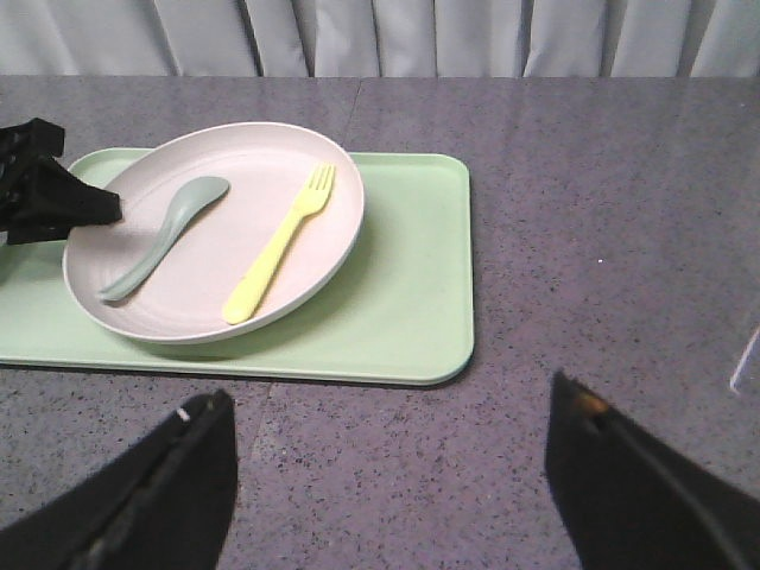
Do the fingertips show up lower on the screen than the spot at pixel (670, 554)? no
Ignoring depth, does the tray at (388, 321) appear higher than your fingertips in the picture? yes
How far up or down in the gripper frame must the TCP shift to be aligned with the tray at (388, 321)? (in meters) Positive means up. -0.11
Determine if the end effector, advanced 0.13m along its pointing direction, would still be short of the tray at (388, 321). yes
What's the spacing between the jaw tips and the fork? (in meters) 0.32
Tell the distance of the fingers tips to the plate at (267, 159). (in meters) 0.44
